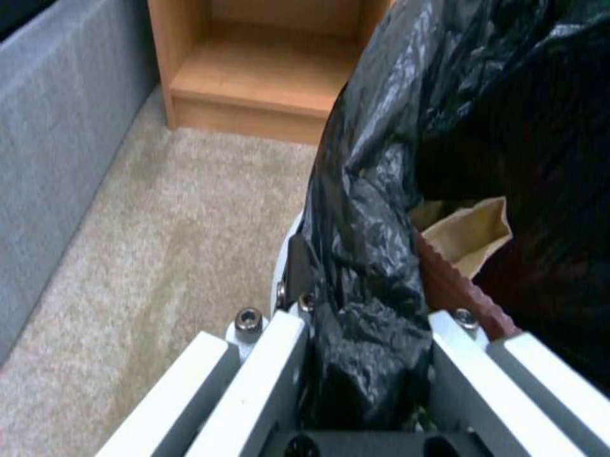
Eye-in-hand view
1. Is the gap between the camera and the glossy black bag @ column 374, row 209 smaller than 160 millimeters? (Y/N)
Y.
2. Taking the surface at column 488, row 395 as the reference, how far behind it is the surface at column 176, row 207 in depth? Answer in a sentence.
The gap is 436 millimeters.
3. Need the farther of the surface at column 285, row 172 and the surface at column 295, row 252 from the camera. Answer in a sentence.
The farther one is the surface at column 285, row 172.
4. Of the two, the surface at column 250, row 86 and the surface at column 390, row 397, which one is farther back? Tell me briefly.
Probably the surface at column 250, row 86.
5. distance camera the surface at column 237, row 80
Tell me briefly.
Roughly 615 millimeters from the viewpoint.
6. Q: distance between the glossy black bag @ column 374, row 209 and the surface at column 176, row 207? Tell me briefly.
Looks like 472 millimeters.
